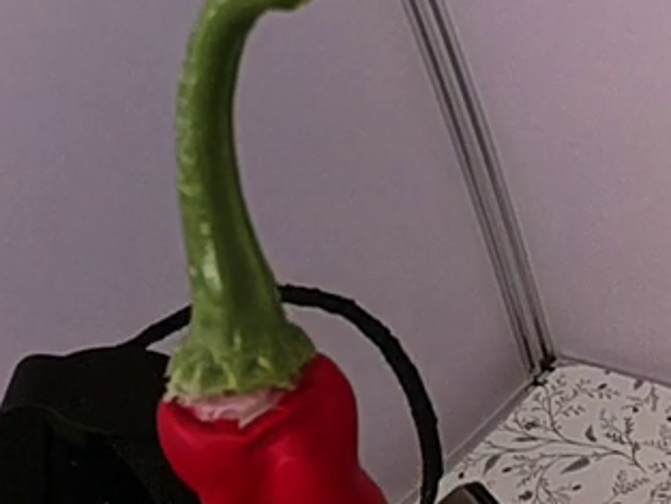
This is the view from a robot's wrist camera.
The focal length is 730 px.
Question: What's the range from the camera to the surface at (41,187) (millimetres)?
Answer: 543 mm.

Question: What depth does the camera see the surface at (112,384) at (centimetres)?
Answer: The camera is 23.5 cm from the surface at (112,384).

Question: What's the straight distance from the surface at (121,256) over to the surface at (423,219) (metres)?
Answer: Looks like 0.337 m.

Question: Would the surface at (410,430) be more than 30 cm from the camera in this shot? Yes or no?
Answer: Yes

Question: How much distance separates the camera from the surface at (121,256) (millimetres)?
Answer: 589 mm or so.

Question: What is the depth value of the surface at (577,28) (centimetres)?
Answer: It's about 62.6 cm away.

